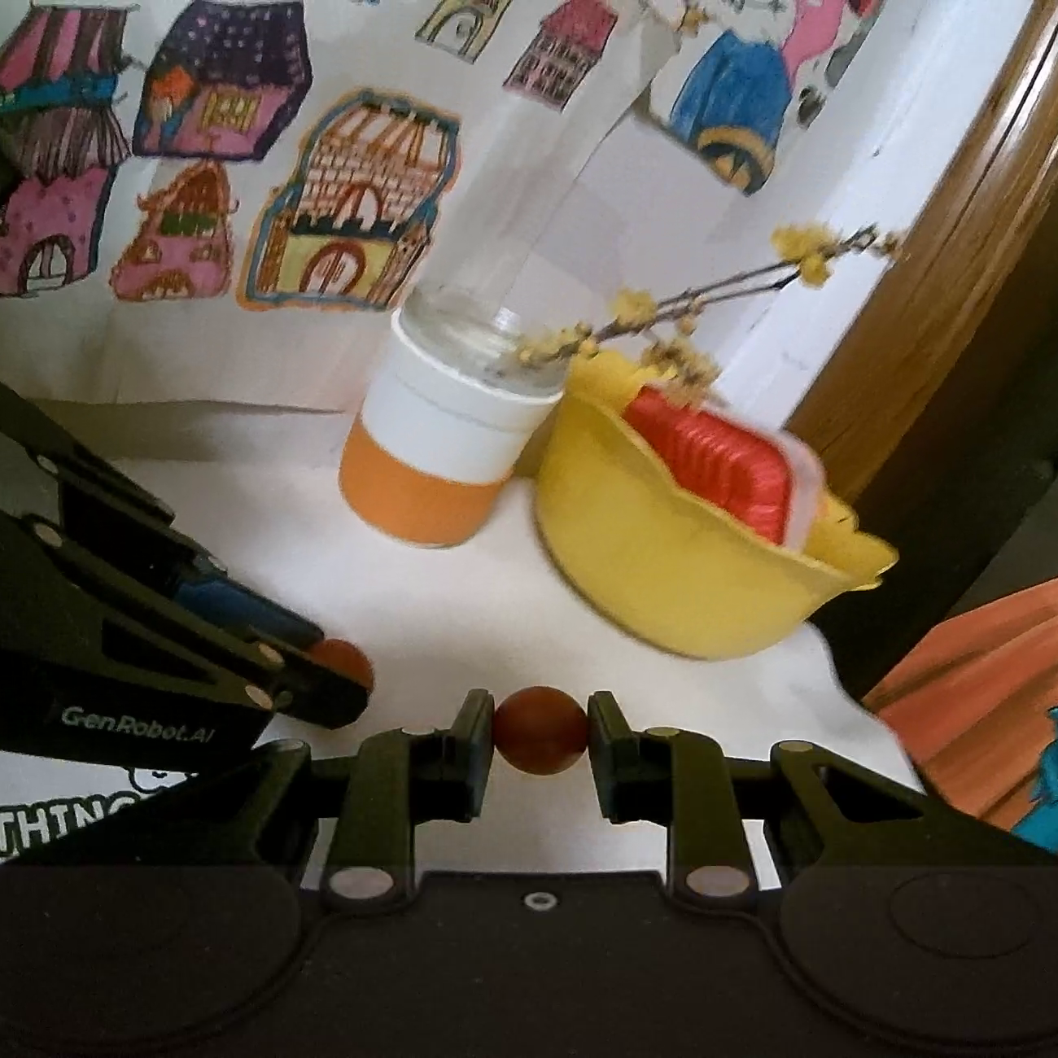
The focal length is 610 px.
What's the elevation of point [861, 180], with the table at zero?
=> 12.0 inches.
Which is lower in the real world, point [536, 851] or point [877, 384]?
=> Point [536, 851].
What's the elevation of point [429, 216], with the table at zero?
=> 5.3 inches.
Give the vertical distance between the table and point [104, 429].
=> 0.7 inches.
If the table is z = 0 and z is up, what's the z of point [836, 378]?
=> 6.2 inches.
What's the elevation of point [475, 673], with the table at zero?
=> 0.0 inches.
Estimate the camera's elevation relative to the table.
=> 6.9 inches.
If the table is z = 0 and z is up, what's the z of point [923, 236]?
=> 11.3 inches.
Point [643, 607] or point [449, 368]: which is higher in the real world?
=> Point [449, 368].
